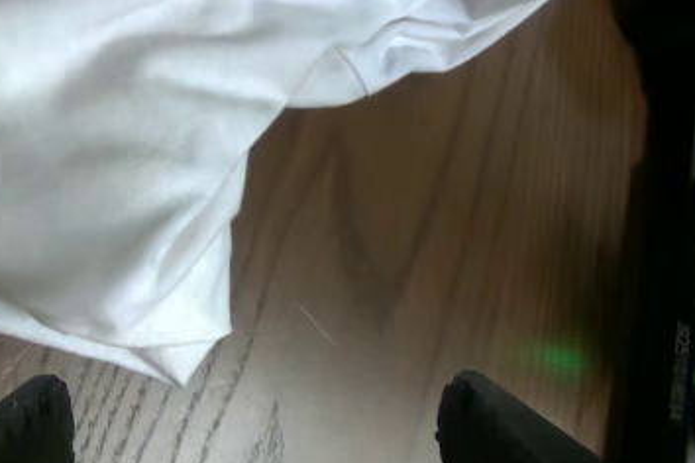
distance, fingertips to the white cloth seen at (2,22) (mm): 96
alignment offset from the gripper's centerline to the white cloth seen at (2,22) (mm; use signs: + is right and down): (-54, -43)
